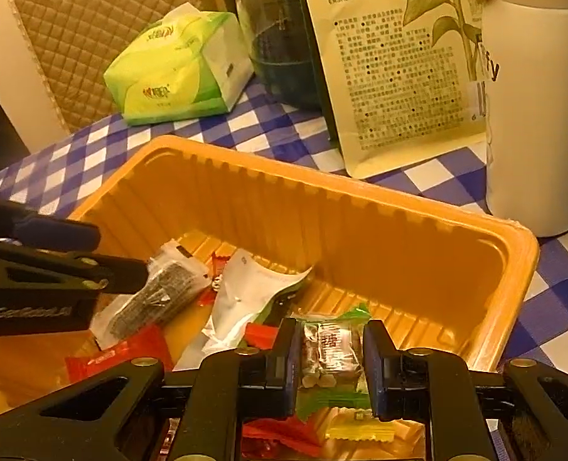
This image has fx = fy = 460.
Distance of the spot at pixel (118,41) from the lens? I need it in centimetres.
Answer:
96 centimetres.
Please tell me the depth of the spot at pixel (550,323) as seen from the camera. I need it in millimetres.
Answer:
221 millimetres.
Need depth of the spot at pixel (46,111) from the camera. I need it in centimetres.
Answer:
127 centimetres.
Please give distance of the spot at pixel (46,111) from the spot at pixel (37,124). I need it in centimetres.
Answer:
6 centimetres.
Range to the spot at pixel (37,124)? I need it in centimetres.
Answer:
129 centimetres.
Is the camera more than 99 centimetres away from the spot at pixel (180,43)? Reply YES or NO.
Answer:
NO.
